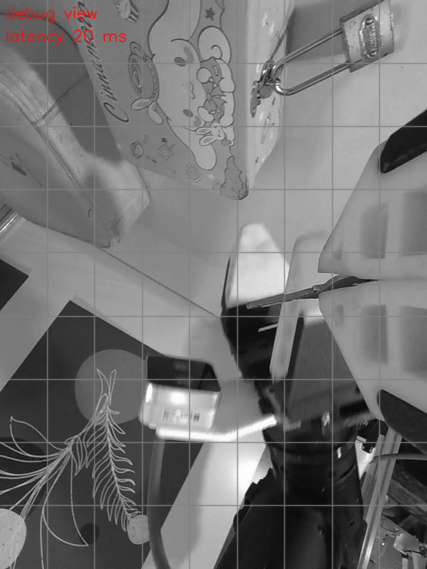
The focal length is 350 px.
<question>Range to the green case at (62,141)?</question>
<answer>About 348 mm.</answer>
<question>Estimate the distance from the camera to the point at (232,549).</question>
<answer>Depth: 186 mm.</answer>
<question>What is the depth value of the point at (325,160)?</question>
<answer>It's roughly 305 mm from the lens.</answer>
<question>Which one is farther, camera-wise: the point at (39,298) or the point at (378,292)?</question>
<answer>The point at (39,298).</answer>
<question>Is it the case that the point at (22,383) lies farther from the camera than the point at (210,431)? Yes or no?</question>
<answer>yes</answer>
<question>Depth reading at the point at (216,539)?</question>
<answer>675 mm or so.</answer>
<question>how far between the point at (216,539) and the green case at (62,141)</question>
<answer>roughly 736 mm</answer>
